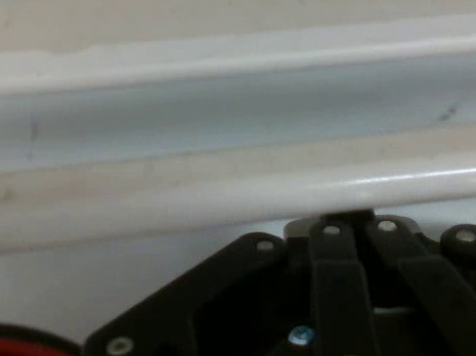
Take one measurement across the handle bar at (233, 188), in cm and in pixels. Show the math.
Physical size: about 2.0 cm
Opposite edges: (229, 151), (237, 222)
Size in pixels = sqrt((237 - 229)^2 + (222 - 151)^2) = 71 px
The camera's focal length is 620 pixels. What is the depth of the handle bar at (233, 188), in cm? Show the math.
Depth = focal length * physical size / size in pixels = 620 * 2.0 / 71 = 17.5 cm
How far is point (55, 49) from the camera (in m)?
0.134
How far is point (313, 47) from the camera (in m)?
0.135
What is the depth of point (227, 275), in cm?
12.9
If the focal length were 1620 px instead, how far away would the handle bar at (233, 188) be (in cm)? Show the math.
Depth = focal length * physical size / size in pixels = 1620 * 2.0 / 71 = 45.6 cm
